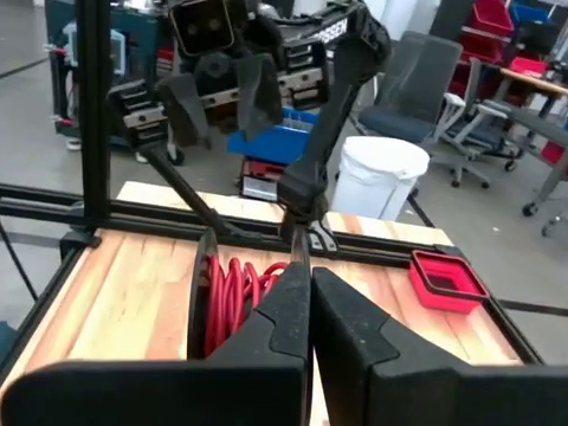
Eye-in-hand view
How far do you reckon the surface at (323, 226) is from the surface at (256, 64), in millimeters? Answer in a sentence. The distance of the surface at (323, 226) from the surface at (256, 64) is about 481 mm.
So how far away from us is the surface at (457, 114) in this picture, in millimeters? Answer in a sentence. In camera coordinates, the surface at (457, 114) has a depth of 3097 mm.
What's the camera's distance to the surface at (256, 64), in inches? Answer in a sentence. From the lens, the surface at (256, 64) is about 11.5 in away.
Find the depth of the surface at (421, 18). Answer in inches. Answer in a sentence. The surface at (421, 18) has a depth from the camera of 178.4 in.
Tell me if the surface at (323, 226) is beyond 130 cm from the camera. Nope.
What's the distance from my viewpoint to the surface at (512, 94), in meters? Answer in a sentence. The camera sees the surface at (512, 94) at a depth of 3.855 m.
